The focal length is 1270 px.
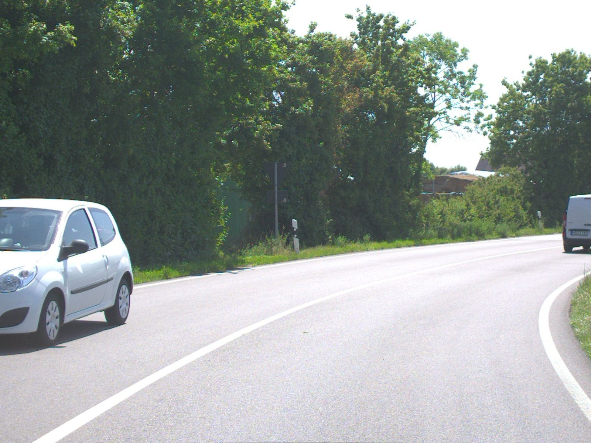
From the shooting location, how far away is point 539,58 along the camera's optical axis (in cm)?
6298

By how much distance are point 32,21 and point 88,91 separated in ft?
6.32

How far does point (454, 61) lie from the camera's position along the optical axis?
2003 inches

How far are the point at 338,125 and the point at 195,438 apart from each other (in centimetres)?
3137

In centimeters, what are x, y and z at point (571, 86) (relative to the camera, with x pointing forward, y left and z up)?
(6028, -1319, 643)

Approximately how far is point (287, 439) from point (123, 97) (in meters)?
18.4

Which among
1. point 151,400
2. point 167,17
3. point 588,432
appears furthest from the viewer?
point 167,17

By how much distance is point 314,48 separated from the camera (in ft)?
126

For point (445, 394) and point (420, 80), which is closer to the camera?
point (445, 394)

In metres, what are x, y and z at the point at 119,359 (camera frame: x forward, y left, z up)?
(12.04, 1.67, -1.31)

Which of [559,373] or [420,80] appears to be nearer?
[559,373]

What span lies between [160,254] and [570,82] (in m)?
39.1

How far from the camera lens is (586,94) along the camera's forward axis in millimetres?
64003

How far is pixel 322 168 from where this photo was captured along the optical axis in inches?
1531

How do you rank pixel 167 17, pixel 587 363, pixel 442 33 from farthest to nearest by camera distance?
pixel 442 33, pixel 167 17, pixel 587 363

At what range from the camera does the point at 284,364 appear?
12.0 m

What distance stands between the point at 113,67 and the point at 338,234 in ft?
50.8

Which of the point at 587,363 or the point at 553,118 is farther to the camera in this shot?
the point at 553,118

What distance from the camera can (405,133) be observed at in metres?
44.9

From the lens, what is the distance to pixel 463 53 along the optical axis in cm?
4883

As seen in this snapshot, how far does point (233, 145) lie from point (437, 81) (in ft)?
36.6

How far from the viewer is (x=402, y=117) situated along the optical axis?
43556 millimetres

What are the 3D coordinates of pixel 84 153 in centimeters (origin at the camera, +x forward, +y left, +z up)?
(2504, 417, 133)
